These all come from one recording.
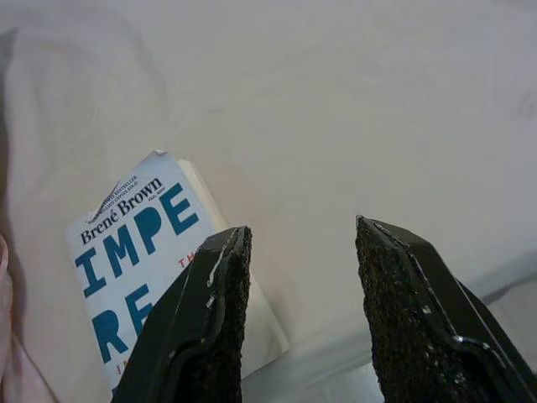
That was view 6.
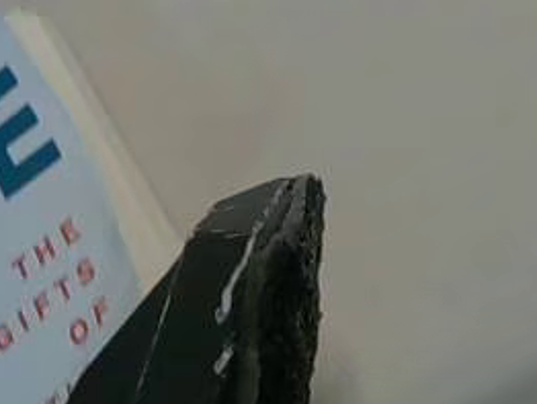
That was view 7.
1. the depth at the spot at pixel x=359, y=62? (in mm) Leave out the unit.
305
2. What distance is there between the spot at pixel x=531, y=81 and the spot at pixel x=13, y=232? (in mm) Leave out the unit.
185
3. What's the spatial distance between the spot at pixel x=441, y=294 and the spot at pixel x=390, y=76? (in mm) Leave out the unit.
81
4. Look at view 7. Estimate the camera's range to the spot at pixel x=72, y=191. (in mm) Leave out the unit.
278
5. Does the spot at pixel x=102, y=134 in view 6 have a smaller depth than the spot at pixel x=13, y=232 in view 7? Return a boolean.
False
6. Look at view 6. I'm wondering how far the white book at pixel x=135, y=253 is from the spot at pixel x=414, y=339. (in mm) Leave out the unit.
266
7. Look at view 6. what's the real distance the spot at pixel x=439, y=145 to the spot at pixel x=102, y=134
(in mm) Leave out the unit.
338
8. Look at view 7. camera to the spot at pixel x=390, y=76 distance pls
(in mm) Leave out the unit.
301
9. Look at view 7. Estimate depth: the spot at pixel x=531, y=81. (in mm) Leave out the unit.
294
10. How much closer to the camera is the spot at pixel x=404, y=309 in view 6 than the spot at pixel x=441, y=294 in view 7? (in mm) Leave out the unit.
209
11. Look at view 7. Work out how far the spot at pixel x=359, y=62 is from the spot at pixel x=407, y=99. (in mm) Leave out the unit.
23
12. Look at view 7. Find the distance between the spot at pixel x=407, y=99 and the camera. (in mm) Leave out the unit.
298
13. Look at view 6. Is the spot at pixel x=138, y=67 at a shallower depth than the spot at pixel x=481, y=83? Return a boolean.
False
